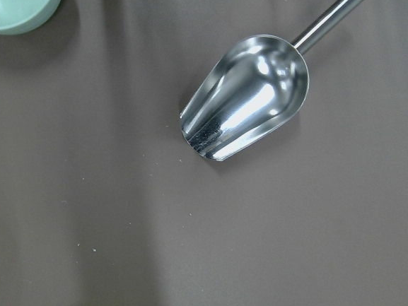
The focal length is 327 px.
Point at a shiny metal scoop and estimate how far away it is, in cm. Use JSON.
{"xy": [247, 94], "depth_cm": 35.5}
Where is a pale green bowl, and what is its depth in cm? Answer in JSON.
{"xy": [4, 3], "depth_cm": 38.2}
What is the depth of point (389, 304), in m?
0.364
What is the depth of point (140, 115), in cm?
38.0
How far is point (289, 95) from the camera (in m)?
0.348
